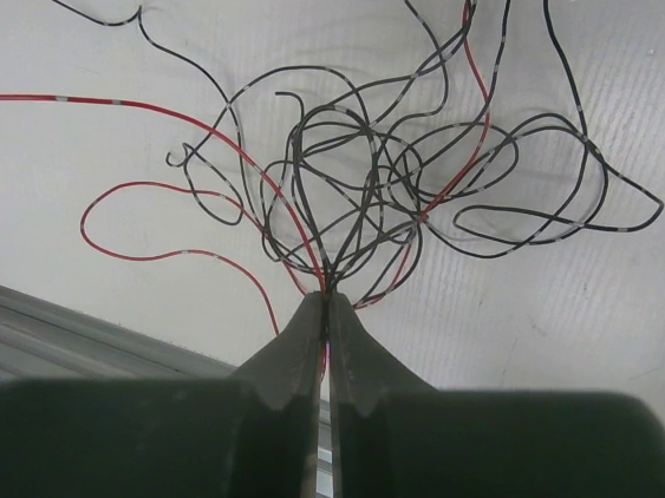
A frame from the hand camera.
Operator: Does point (447, 310) lie farther from the camera than point (326, 483)? Answer yes or no.
Robot: No
Operator: i need the depth for point (560, 177)
Robot: 206mm
Operator: What's the camera depth reading for point (431, 407)?
Robot: 32mm
Operator: checking depth order, point (220, 174) or point (621, 352) nearer the camera?
Robot: Point (621, 352)
Operator: Tell me how far into the scene point (132, 30) sits, measured from the camera.
Robot: 261mm
Operator: How far from point (560, 177) is point (447, 310)?
Robot: 86mm
Operator: Can you estimate how far point (326, 483) is from point (431, 407)?
Robot: 308mm
